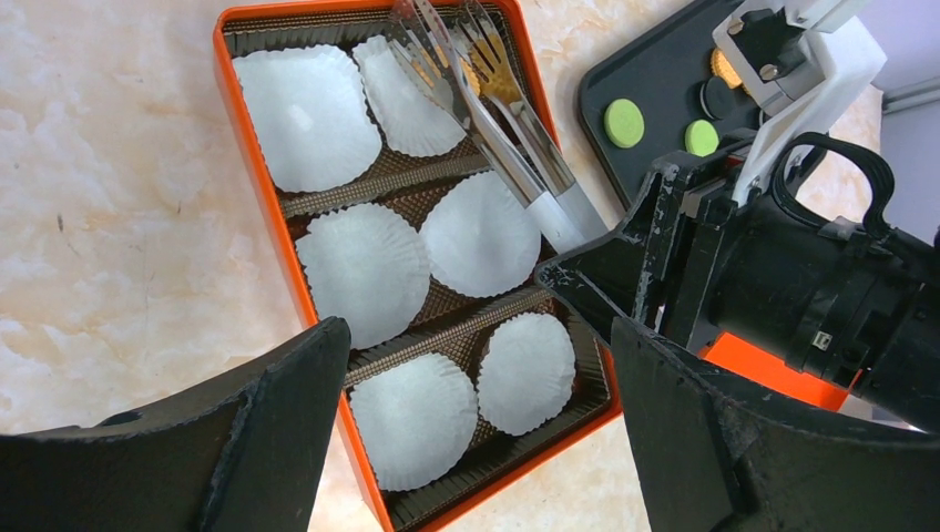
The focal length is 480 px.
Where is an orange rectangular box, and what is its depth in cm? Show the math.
Location: (406, 183)
Endpoints: (417, 317), (518, 477)
Apparent span = sqrt((518 - 417)**2 + (477 - 317)**2) = 189 px
True span ~ 13.1 cm
Distance from the camera = focal length * true span / apparent span = 480 * 13.1 / 189 = 33.3 cm
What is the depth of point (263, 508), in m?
0.092
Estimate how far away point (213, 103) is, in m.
0.293
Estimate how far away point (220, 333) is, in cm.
29.1
